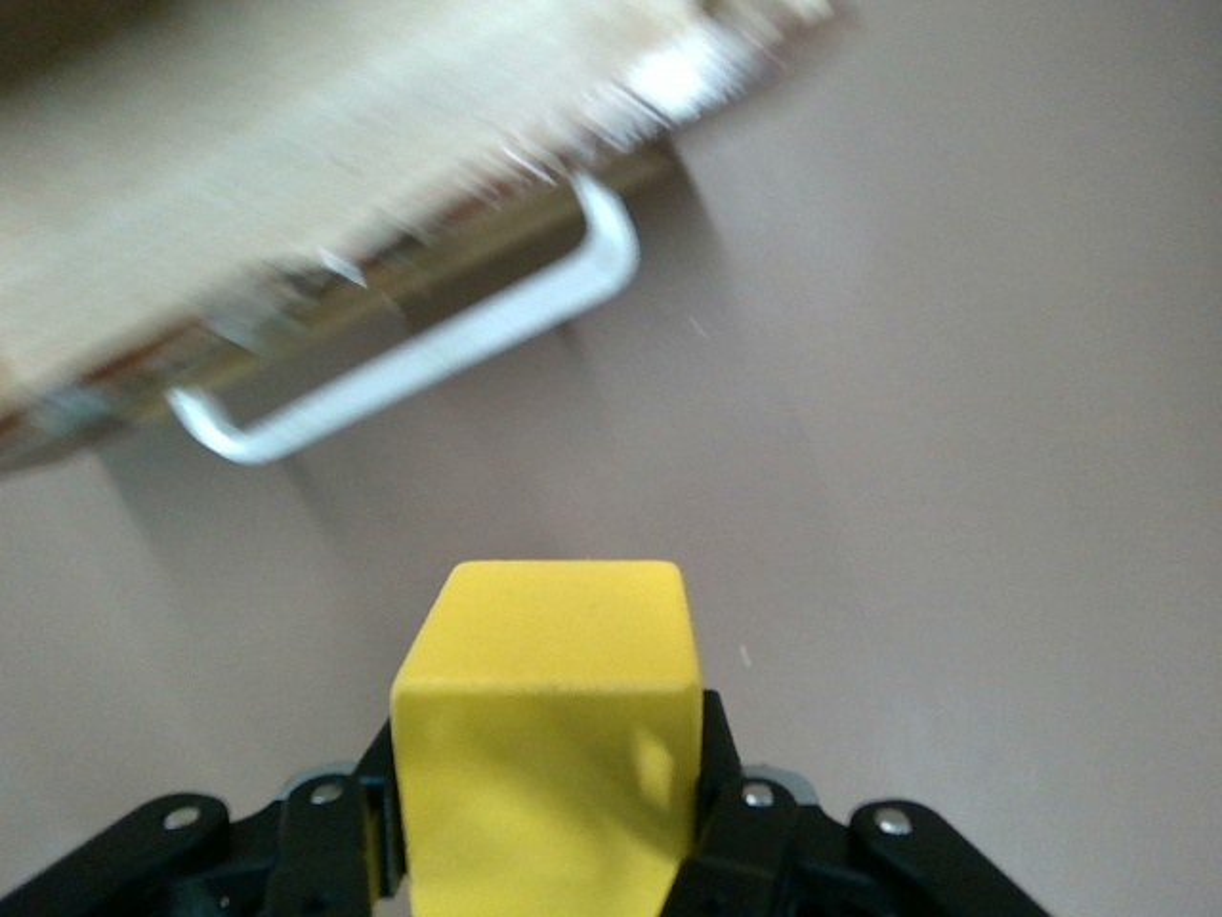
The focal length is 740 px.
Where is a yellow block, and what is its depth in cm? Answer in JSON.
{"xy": [545, 696], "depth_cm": 11.6}
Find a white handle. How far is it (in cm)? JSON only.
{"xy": [548, 297], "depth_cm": 25.4}
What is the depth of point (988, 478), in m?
0.412
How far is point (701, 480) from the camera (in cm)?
41.2
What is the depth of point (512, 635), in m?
0.130
